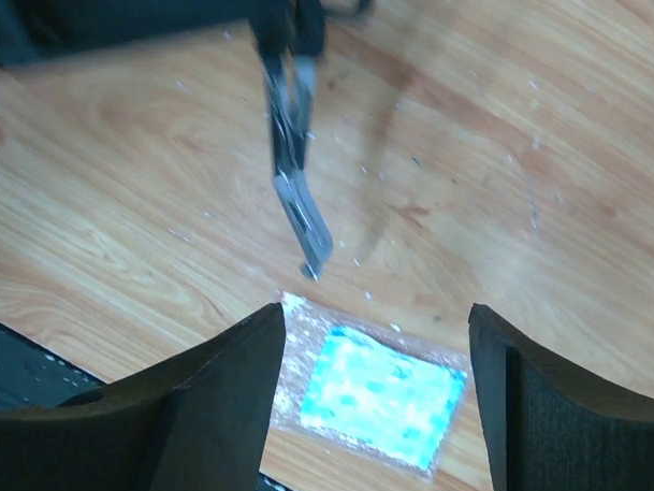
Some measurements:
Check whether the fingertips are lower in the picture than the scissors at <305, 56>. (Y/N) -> Y
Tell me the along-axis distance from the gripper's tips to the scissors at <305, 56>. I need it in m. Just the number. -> 0.093
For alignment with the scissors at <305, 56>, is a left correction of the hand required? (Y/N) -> Y
